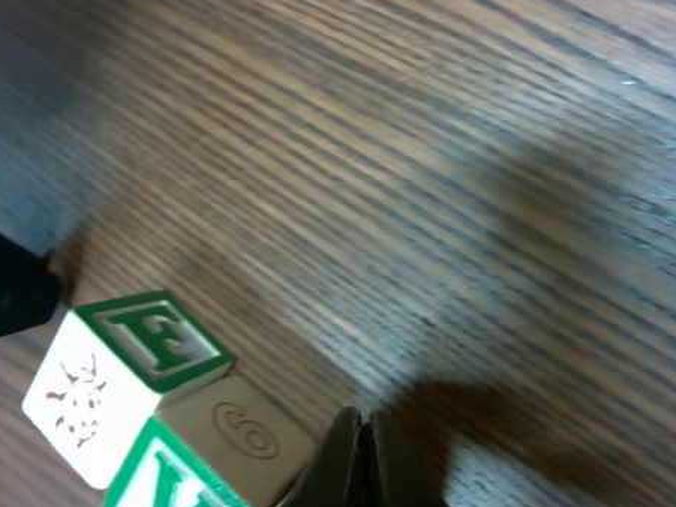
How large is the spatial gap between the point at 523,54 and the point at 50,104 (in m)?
0.136

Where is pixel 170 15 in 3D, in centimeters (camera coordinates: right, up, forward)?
(-4.5, 6.3, 13.2)

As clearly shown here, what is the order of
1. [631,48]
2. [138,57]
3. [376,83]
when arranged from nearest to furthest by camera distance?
1. [631,48]
2. [376,83]
3. [138,57]

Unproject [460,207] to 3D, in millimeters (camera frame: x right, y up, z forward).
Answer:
(27, 10, 104)

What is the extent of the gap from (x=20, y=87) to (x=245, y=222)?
0.092 m

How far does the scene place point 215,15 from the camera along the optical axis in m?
0.126

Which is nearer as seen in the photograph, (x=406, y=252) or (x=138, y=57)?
(x=406, y=252)

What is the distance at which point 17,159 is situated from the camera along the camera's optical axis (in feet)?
0.520

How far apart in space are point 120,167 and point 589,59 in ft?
0.401

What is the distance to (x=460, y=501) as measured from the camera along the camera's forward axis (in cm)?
10.8

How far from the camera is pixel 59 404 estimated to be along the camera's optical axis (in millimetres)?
114

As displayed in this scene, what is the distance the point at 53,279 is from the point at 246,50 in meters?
0.087

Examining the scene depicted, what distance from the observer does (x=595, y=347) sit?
0.095 metres

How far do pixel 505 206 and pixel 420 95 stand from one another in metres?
0.031

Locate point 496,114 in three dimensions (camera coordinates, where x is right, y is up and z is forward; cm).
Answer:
(3.3, 2.9, 10.0)

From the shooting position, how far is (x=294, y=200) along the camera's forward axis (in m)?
0.120

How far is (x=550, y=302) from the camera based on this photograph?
98 mm

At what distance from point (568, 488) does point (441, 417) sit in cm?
2.9

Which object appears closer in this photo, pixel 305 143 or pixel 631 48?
pixel 631 48

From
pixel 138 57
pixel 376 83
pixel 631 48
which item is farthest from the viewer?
pixel 138 57

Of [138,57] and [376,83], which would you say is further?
[138,57]

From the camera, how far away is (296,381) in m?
0.123

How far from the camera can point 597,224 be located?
0.094m
